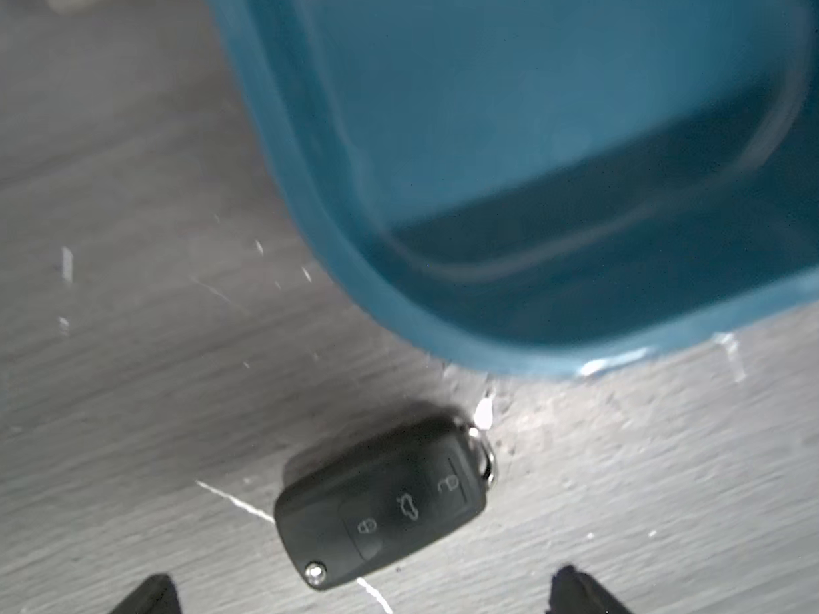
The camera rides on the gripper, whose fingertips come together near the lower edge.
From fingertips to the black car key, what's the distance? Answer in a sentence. The black car key is located 1.6 inches from the end effector's fingertips.
